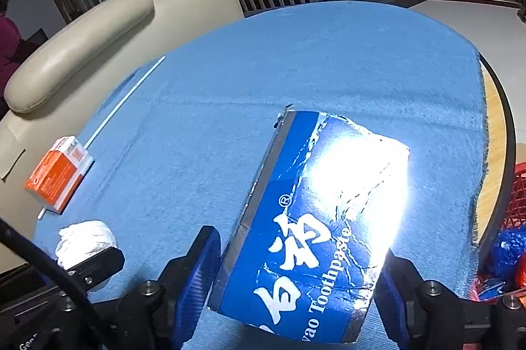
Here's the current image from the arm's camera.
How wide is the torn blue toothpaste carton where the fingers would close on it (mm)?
55 mm
